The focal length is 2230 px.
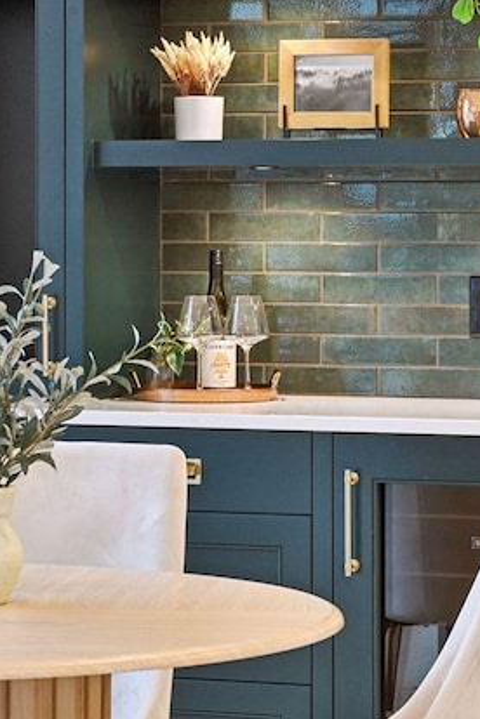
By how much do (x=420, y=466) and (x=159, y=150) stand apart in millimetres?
842

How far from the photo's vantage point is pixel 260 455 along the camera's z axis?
4151 millimetres

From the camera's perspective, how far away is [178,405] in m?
4.37

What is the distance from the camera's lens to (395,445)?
4074mm

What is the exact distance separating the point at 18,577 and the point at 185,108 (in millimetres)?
1744

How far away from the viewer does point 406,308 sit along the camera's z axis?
4597mm

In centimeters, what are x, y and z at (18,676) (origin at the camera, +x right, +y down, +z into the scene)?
(-24, 34, 243)

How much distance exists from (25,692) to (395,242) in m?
2.14

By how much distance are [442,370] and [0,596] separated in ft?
6.01

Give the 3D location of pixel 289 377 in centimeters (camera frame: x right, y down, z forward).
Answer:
(10, 4, 468)

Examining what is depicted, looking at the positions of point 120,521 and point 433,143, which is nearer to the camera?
point 120,521

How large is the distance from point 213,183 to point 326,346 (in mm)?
431

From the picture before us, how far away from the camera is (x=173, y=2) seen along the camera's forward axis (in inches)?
187

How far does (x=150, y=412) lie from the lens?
4.24 meters

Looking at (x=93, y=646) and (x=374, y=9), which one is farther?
(x=374, y=9)

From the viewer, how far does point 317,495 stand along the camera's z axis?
13.5 ft

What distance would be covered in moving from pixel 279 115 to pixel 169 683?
5.06 feet

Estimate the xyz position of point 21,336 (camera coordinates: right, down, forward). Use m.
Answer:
(-0.27, -0.03, 2.80)

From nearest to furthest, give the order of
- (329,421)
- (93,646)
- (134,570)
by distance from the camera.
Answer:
(93,646) → (134,570) → (329,421)

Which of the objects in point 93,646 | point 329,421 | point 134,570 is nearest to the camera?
point 93,646

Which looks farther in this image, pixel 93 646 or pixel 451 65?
pixel 451 65

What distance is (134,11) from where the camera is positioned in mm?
4623

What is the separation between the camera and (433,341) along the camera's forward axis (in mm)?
4573
